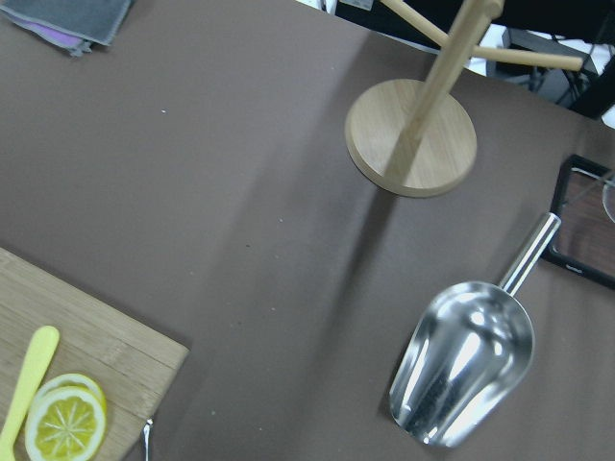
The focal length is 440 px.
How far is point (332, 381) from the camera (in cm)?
40.1
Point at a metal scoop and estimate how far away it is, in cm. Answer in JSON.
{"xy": [461, 370], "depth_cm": 39.0}
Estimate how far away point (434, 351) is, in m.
0.39
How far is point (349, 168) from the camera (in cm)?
48.6
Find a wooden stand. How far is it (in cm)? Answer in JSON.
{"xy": [410, 139], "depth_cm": 49.2}
